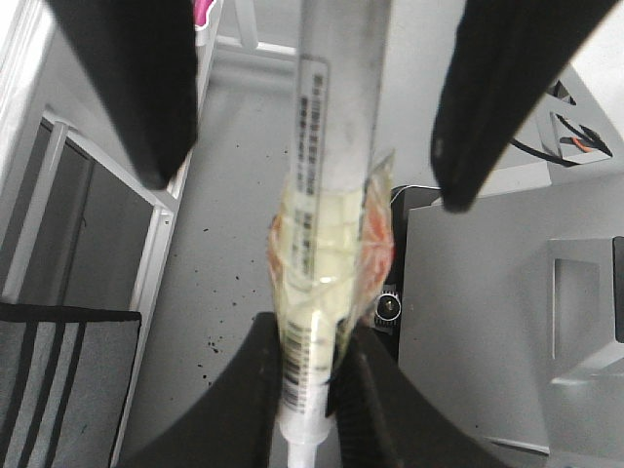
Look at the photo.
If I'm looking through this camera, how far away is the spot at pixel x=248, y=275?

103.0 cm

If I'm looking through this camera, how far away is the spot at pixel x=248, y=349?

9.4 cm

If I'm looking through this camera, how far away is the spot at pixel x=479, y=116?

7.3 cm

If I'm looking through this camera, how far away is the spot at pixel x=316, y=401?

10.6 cm

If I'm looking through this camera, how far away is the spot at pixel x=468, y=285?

67.0 cm

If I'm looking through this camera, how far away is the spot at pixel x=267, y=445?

6.9 cm

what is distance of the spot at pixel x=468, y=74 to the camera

8.0 cm

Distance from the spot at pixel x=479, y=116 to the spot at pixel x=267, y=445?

5.7 cm

